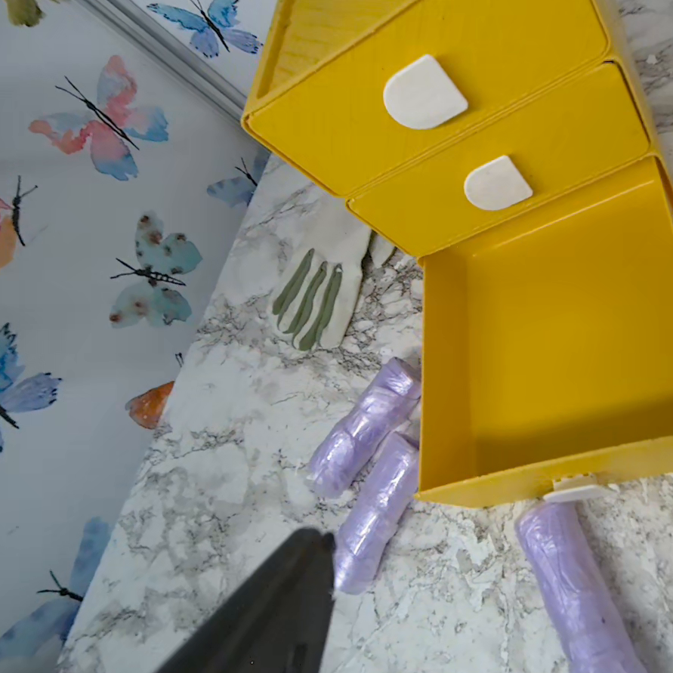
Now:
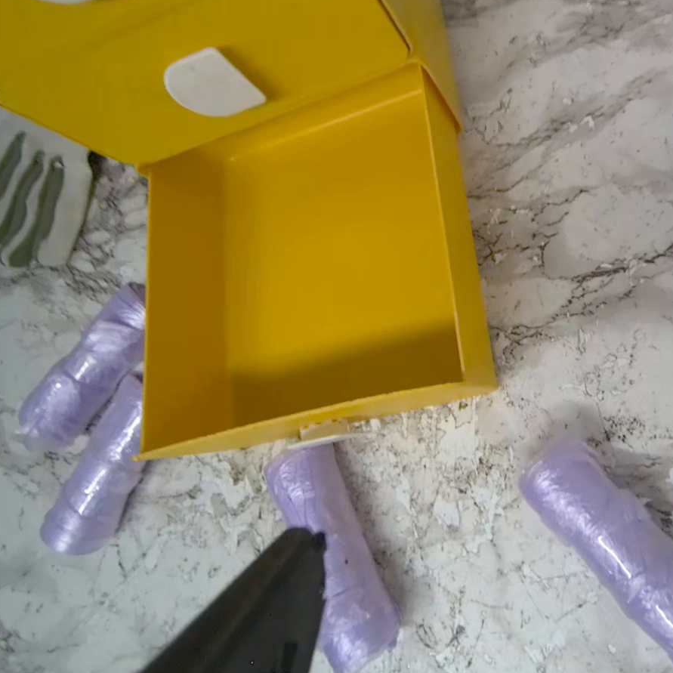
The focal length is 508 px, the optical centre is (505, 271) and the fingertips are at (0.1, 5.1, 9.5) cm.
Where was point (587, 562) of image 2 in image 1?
out of view
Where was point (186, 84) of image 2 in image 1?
[479, 185]
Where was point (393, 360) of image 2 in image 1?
[637, 420]
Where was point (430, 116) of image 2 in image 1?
[665, 199]
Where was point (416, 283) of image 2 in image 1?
[658, 349]
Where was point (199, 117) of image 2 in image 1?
[480, 211]
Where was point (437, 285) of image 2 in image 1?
out of view
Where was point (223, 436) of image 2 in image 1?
[483, 481]
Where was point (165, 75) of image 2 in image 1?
[467, 178]
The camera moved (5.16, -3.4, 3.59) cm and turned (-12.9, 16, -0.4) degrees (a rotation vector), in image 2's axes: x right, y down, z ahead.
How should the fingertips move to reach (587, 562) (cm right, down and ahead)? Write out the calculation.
Match in image 1: out of view, so can't triangulate
Estimated depth ≈ 23.0 cm
Right of the camera ≈ 3.7 cm
Down from the camera ≈ 12.3 cm
From the fingertips = (right, down, depth) − fingertips = (3.7, 12.3, 23.0) − (0.1, 5.1, 9.5) = (3.6, 7.2, 13.5) cm
Between the fingers? no
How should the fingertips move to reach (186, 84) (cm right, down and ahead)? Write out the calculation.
Match in image 1: (479, 185)
Lens distortion: small
With the camera's turn undone = (479, 185) rotated by (12.9, -16, 0.4) degrees = (324, 50)
Parallax in x = 324 − 186 = 138 px
Pixels from centre = 324 − 505 = -181 px
Depth = (focal length × move right − pixels from centre × move ahead) / parallax = (508 × 5.16 − (-181) × 3.59) / 138 = (2621.28 − (-649.79)) / 138 = 3271.07 / 138 = 23.7 cm
Right of the camera ≈ -14.9 cm
Down from the camera ≈ -8.2 cm
From the fingertips = (right, down, depth) − fingertips = (-14.9, -8.2, 23.7) − (0.1, 5.1, 9.5) = (-15.0, -13.3, 14.2) cm
Between the fingers? no
